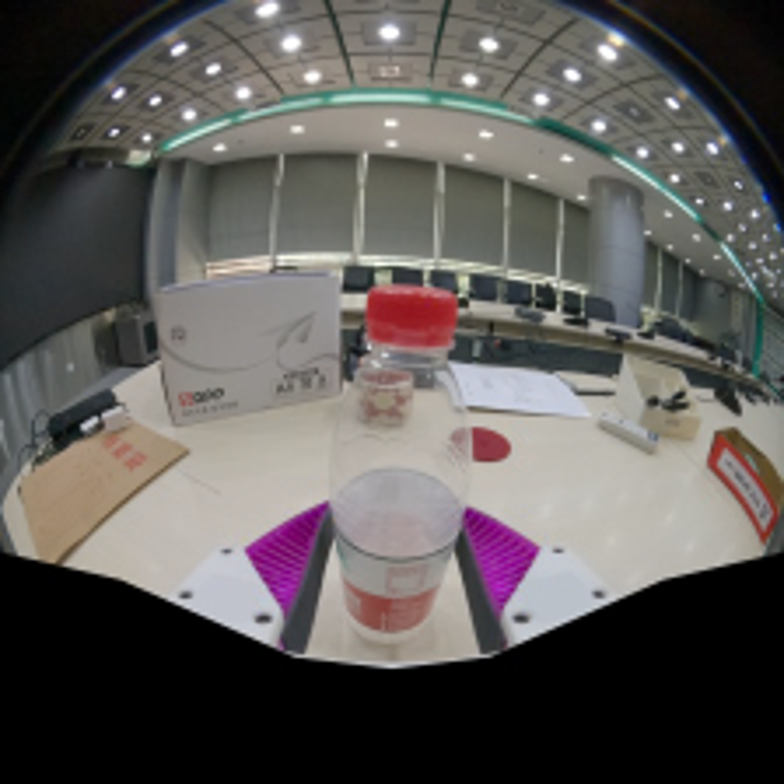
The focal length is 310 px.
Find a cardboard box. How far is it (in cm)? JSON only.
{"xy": [232, 348], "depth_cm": 41.4}
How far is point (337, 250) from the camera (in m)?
4.508
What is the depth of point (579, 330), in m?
1.695
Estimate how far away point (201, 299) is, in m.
0.361
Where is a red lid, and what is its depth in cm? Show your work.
Pixel: (414, 316)
Edge pixels: (413, 288), (413, 344)
Span in pixels = 344 - 288 = 56 px
Physical span ≈ 1.7 cm
Distance = focal length × physical span / span in pixels = 310 × 1.7 / 56 = 9.4 cm
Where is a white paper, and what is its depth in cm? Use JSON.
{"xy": [481, 386], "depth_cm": 60.7}
